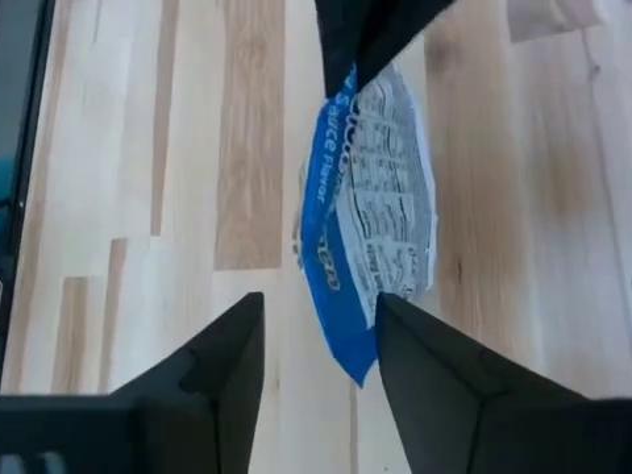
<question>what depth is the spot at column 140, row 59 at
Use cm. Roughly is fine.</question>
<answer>33</answer>
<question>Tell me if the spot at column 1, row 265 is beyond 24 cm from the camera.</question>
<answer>Yes</answer>
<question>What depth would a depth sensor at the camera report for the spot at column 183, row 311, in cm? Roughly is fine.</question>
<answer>27</answer>
